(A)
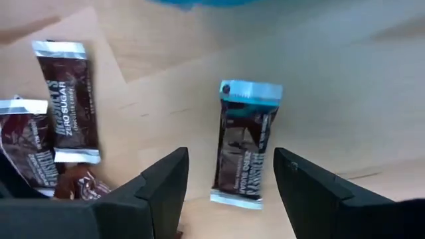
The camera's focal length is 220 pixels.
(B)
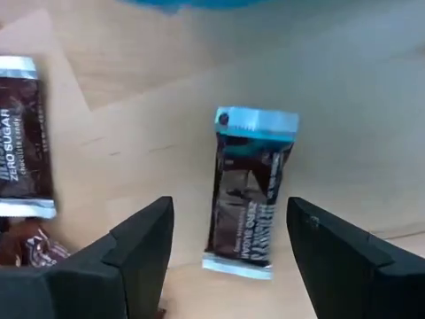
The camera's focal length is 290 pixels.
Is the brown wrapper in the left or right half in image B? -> left
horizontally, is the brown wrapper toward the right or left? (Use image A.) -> left
